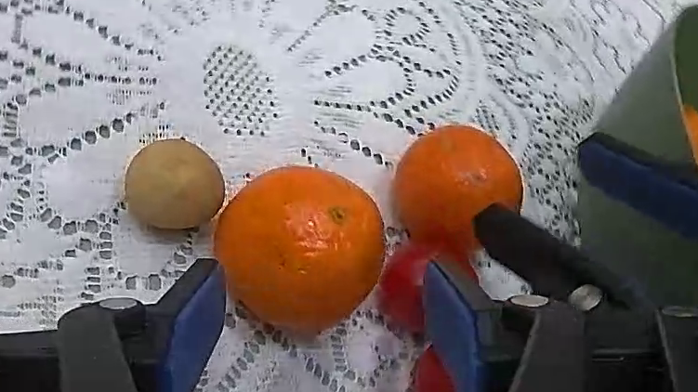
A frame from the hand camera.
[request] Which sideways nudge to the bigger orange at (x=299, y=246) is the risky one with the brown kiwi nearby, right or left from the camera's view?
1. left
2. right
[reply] 1. left
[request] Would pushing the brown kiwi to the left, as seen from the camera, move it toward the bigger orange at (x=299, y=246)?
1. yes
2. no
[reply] 2. no
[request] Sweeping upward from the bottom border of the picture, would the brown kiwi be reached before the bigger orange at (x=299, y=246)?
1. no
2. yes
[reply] 1. no
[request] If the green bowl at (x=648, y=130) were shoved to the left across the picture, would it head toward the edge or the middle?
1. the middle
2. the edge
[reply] 1. the middle
